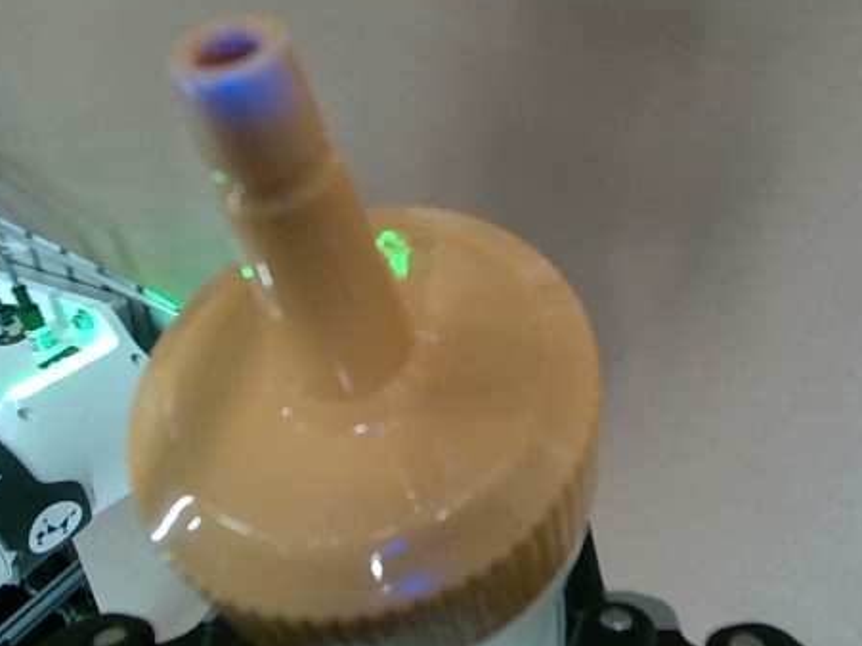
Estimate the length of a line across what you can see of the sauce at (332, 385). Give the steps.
Physical size ≈ 5.7 cm
Edges: (152, 362), (598, 419)
Size in pixels = sqrt((598 - 152)^2 + (419 - 362)^2) = 450 px
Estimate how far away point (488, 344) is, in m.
0.091
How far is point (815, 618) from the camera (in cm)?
37.7
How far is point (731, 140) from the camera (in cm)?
27.9
